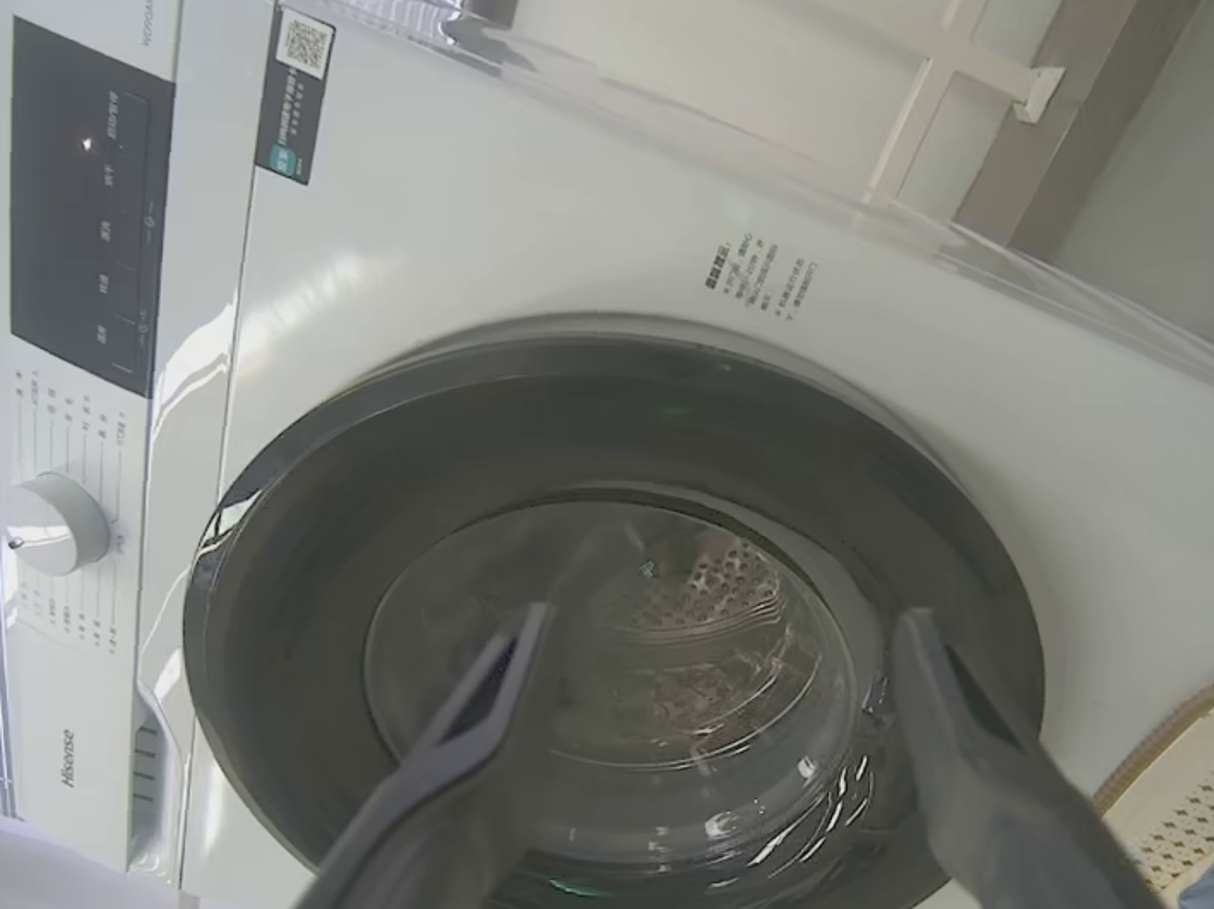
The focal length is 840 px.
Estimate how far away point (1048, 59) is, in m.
1.162
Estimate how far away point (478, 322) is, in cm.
40.3
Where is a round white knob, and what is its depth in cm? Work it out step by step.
Position in the image: (53, 526)
Edge pixels: (37, 477), (72, 571)
Apparent size = sqrt((72 - 37)**2 + (571 - 477)**2) = 100 px
Real size ~ 5.6 cm
Distance = focal length * real size / apparent size = 840 * 5.6 / 100 = 47.0 cm
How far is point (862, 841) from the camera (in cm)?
54.3
